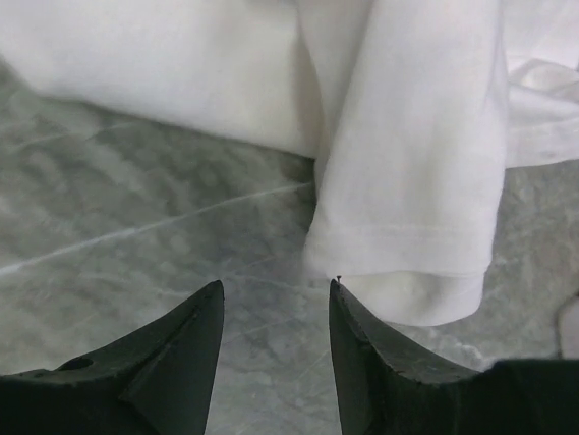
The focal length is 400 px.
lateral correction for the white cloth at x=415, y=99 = right
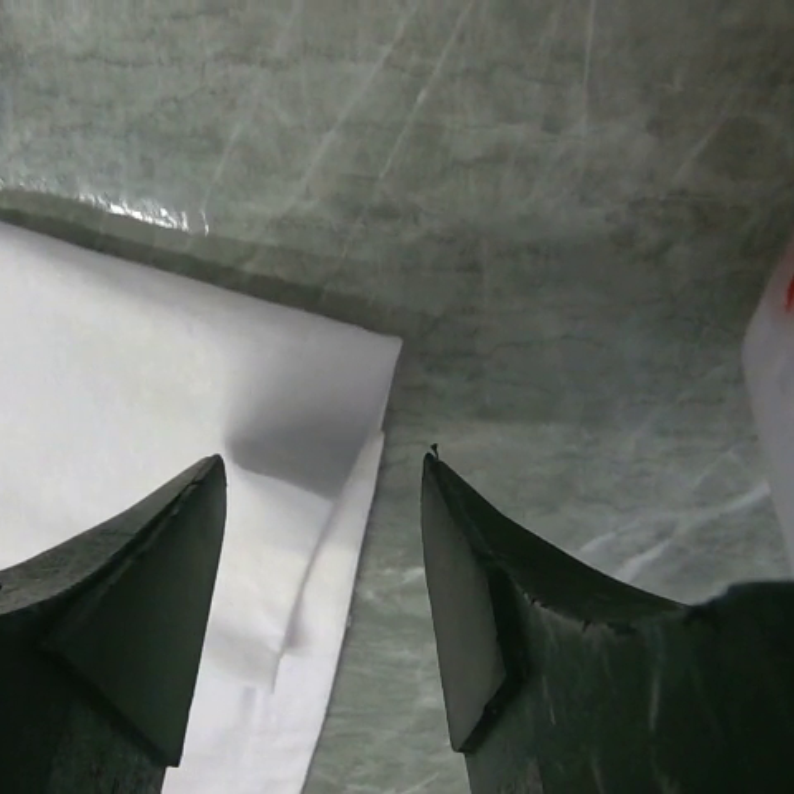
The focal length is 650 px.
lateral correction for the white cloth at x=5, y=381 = left
